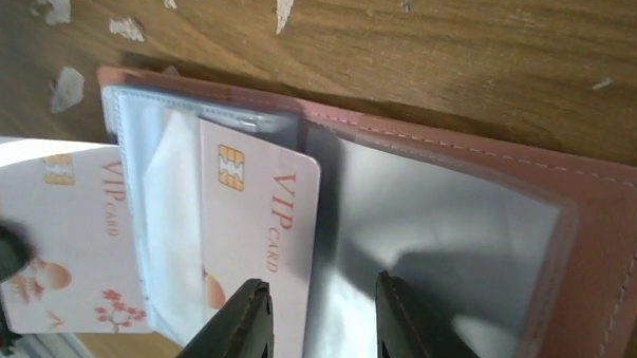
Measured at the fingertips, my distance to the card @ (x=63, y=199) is 100 mm.
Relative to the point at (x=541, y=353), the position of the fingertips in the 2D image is higher.
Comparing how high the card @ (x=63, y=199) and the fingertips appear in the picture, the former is higher.
